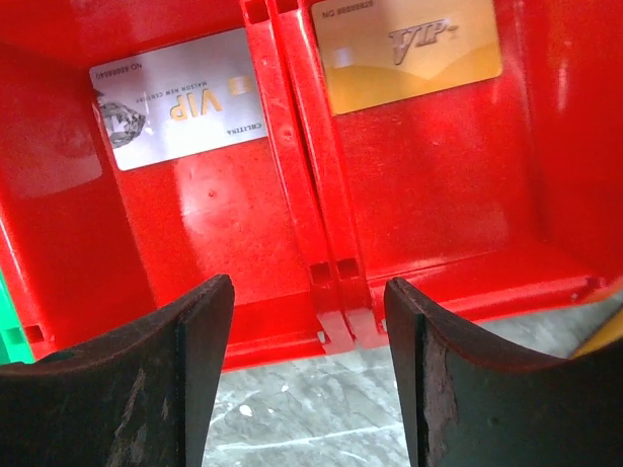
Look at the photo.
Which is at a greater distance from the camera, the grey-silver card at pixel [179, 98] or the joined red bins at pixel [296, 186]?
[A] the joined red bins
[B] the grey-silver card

[B] the grey-silver card

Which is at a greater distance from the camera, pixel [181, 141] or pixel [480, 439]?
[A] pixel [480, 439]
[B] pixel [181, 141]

[B] pixel [181, 141]

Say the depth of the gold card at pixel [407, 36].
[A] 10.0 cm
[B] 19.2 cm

[B] 19.2 cm

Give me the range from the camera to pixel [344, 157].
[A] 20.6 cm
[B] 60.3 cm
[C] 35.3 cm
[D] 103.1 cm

[A] 20.6 cm

